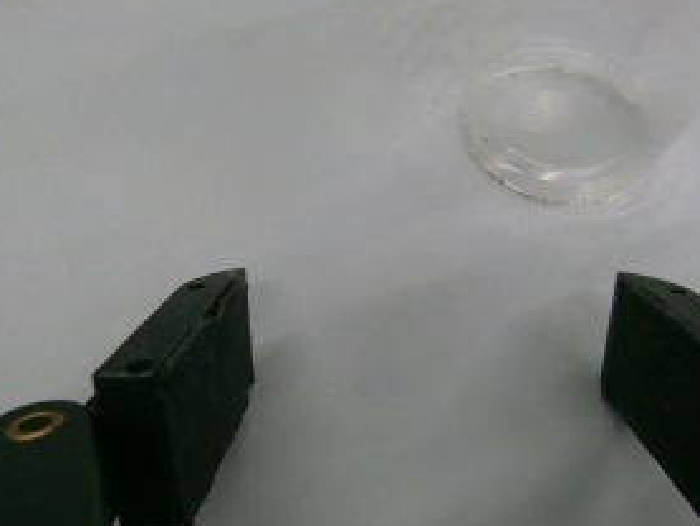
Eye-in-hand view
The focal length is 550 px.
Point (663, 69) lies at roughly 0.145 m from the camera.
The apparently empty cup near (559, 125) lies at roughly 0.133 m from the camera.
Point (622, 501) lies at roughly 0.088 m from the camera.
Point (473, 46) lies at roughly 0.150 m from the camera.
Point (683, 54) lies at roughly 0.148 m from the camera.
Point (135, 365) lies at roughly 0.062 m from the camera.
